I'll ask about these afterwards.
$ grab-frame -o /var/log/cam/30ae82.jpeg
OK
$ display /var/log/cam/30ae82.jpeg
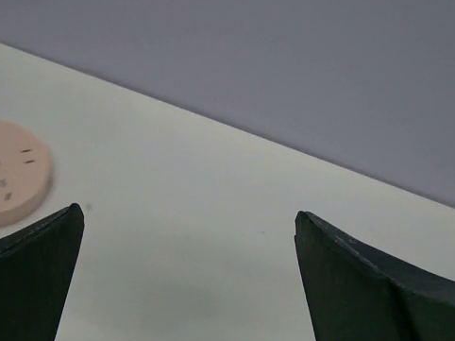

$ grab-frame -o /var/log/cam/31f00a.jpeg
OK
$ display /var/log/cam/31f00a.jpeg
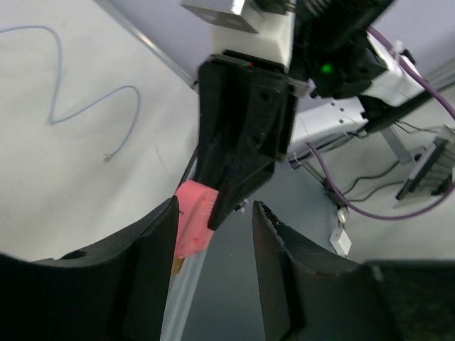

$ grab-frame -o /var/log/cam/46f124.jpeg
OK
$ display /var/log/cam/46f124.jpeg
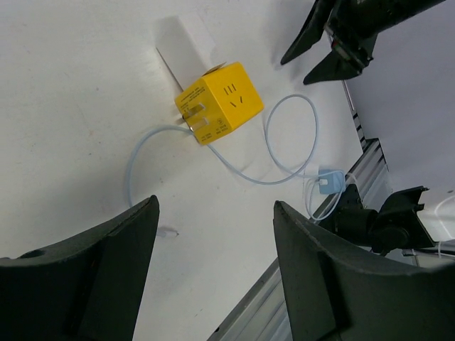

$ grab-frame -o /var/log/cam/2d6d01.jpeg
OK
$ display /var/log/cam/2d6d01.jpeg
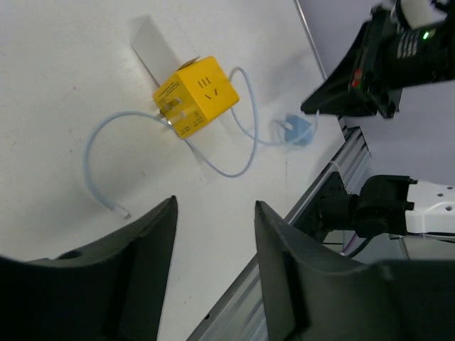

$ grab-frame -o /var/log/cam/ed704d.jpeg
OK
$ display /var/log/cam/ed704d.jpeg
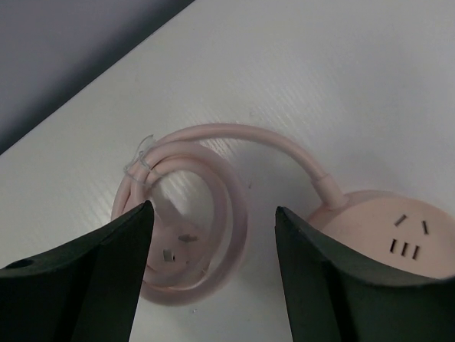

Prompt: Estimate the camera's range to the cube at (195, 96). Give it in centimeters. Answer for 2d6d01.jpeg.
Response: ~27.5cm

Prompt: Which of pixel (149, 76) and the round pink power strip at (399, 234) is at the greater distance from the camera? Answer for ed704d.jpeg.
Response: Pixel (149, 76)

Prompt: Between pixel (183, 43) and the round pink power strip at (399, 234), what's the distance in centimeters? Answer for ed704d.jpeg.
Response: ~17.0cm

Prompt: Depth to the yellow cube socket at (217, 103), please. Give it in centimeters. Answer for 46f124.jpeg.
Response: ~26.5cm

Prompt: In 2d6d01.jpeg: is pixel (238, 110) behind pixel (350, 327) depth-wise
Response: Yes

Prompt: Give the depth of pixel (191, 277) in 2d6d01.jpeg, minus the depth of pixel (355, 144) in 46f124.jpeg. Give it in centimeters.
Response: -26.7cm

